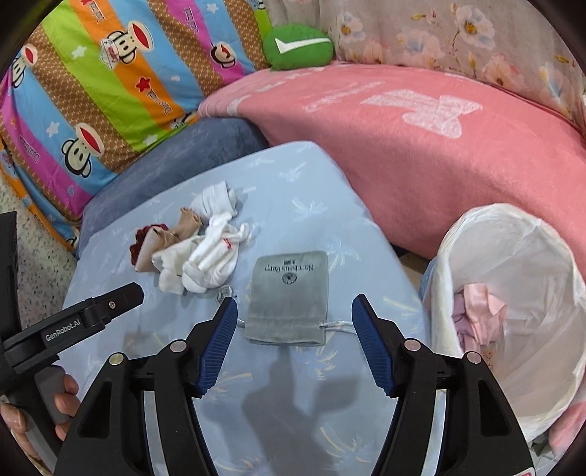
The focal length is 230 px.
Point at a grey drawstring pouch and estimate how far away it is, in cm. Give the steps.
Pixel: (289, 297)
Opposite edges: (249, 295), (328, 299)
Span in the image = sqrt((328 - 249)^2 + (299 - 295)^2) = 79 px
True span: about 7.6 cm
Distance from the camera = focal length * true span / span in the image = 230 * 7.6 / 79 = 22.1 cm
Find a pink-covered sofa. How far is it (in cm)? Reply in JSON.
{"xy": [421, 146], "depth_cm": 27.2}
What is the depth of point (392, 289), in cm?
19.0
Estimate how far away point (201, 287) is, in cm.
21.7
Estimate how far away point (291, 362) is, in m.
0.171
